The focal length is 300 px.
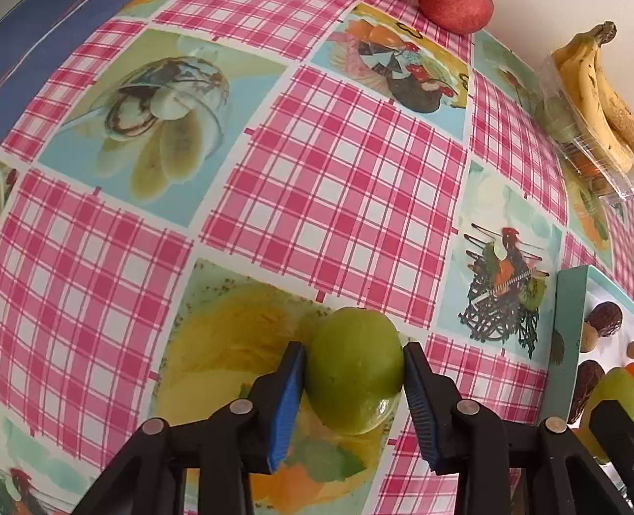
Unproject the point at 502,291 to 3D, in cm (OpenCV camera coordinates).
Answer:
(11.7, 2.1, 16.5)

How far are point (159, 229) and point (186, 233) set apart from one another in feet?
0.043

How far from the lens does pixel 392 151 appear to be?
0.162m

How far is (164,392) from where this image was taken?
0.108 meters

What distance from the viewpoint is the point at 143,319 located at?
0.370ft

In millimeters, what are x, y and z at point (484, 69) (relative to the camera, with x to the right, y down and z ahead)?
(158, -191, 223)

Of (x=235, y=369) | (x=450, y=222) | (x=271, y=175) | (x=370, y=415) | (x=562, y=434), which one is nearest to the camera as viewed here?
(x=562, y=434)

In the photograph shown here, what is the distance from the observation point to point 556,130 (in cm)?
20.6

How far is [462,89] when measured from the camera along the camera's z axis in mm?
193

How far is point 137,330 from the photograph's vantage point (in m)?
0.111

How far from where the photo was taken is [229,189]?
0.135 metres

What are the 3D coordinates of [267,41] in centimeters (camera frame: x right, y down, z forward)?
(-3.6, -13.8, 15.6)

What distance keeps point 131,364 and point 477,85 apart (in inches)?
12.08

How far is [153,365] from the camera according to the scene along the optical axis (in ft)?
0.360

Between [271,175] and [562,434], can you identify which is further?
[271,175]

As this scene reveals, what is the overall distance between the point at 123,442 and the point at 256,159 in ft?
0.487

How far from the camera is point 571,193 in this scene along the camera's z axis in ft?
0.693

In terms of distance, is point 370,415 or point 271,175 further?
point 271,175

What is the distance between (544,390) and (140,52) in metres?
0.364

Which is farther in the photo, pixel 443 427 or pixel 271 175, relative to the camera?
pixel 271 175

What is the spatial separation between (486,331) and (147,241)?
18.7cm

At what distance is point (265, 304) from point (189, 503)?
10.6 centimetres

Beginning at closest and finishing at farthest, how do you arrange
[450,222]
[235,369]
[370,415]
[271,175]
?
1. [370,415]
2. [235,369]
3. [271,175]
4. [450,222]
